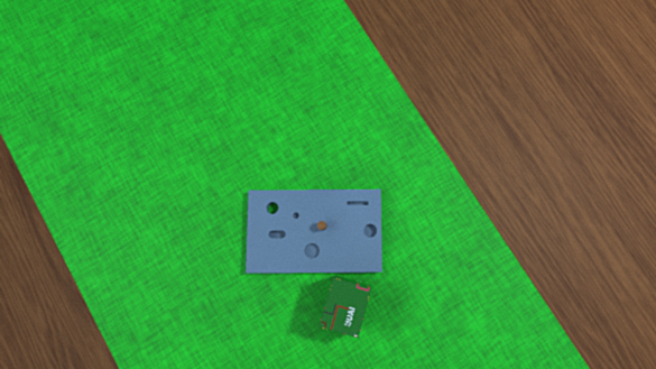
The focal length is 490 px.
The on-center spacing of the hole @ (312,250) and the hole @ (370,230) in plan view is 8.5 cm.
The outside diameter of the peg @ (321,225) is 1.2 cm.
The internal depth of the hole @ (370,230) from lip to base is 1.1 cm.
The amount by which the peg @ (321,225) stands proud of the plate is 1.6 cm.
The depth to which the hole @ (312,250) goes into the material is 0.7 cm.
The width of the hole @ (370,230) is 1.9 cm.
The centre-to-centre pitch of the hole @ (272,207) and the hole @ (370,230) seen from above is 14.1 cm.
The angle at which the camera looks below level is 81 degrees.
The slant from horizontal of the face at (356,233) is 0 degrees.
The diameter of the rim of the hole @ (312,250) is 2.1 cm.
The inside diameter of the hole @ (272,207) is 1.7 cm.
